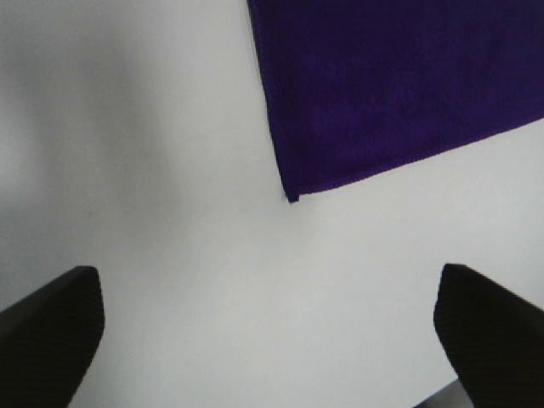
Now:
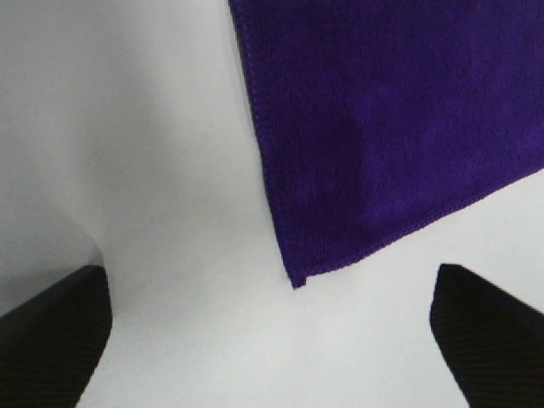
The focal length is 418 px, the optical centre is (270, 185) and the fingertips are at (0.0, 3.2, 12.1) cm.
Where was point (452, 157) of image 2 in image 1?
[411, 117]
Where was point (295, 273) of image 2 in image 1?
[290, 190]
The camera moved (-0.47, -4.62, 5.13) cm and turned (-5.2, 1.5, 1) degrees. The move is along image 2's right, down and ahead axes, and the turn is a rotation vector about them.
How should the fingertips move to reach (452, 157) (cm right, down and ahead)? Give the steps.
In image 1: (411, 117)
Lens distortion: small
Corrected for the turn = (411, 117) rotated by (5.2, -1.5, -1) degrees = (400, 76)
Shift in y = 76 - 157 = -81 px
Pixels from centre = 76 - 185 = -109 px
Depth = (focal length * move down - pixels from centre * move ahead) / shift = (418 * (-4.62) - (-109) * 5.13) / (-81) = (-1931.16 - (-559.17)) / (-81) = -1371.99 / (-81) = 16.9 cm
Right of the camera = (x - centre x) * depth / focal length = (452 - 270) * 16.9 / 418 = 7.4 cm
Down from the camera = (y - centre y) * depth / focal length = (157 - 185) * 16.9 / 418 = -1.1 cm
Offset = (right, down, depth) - fingertips = (7.4, -1.1, 16.9) - (0.0, 3.2, 12.1) = (7.4, -4.3, 4.8) cm
If I closed now, would that point be between the fingertips? no
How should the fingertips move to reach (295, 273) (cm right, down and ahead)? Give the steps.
In image 1: (290, 190)
Lens distortion: small
Corrected for the turn = (290, 190) rotated by (5.2, -1.5, -1) degrees = (279, 152)
Shift in y = 152 - 273 = -121 px
Pixels from centre = 152 - 185 = -33 px
Depth = (focal length * move down - pixels from centre * move ahead) / shift = (418 * (-4.62) - (-33) * 5.13) / (-121) = (-1931.16 - (-169.29)) / (-121) = -1761.87 / (-121) = 14.6 cm
Right of the camera = (x - centre x) * depth / focal length = (295 - 270) * 14.6 / 418 = 0.9 cm
Down from the camera = (y - centre y) * depth / focal length = (273 - 185) * 14.6 / 418 = 3.1 cm
Offset = (right, down, depth) - fingertips = (0.9, 3.1, 14.6) - (0.0, 3.2, 12.1) = (0.9, -0.1, 2.5) cm
If I closed now, would that point be between the fingertips? no
